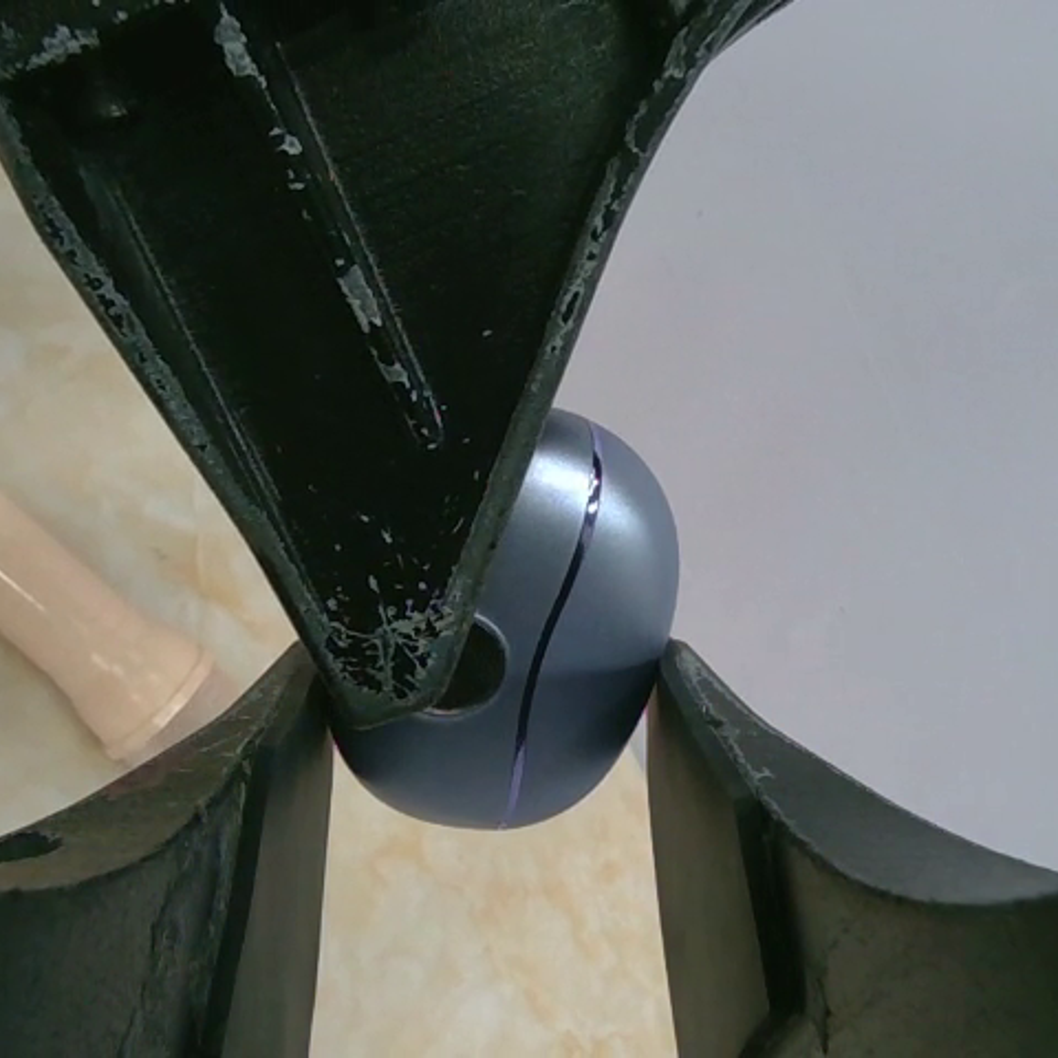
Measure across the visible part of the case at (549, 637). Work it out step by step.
True span ~ 5.7 cm
Endpoints: (426, 821), (656, 478)
Span in the image = sqrt((656 - 426)**2 + (821 - 478)**2) = 413 px
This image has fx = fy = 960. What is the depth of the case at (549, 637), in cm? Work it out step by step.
Distance = focal length * true span / span in the image = 960 * 5.7 / 413 = 13.2 cm
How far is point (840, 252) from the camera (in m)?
0.49
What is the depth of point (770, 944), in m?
0.07
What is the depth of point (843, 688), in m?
0.56
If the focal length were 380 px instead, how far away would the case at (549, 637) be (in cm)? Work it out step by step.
Distance = focal length * true span / span in the image = 380 * 5.7 / 413 = 5.2 cm
